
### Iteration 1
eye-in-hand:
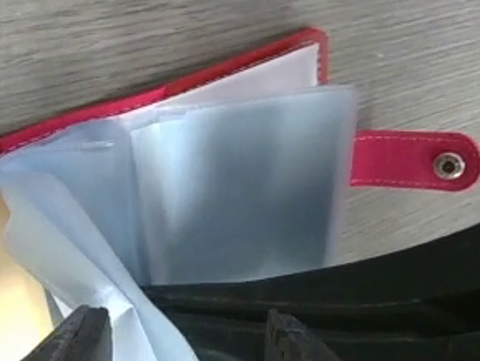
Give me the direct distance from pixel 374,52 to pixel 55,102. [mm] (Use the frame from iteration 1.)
about 112 millimeters

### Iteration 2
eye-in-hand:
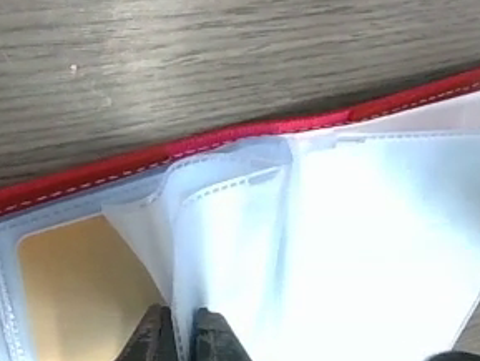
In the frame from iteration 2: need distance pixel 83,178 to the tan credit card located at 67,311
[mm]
about 35 millimeters
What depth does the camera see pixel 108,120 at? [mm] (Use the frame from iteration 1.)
about 163 millimeters
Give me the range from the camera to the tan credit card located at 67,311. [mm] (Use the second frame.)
about 145 millimeters
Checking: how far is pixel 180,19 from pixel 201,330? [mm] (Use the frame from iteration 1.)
about 79 millimeters
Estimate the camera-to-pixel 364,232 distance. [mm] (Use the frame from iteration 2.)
about 175 millimeters
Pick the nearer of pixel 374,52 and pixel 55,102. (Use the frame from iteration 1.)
pixel 55,102
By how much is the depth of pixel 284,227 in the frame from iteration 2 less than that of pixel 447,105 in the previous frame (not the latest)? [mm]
98 millimeters
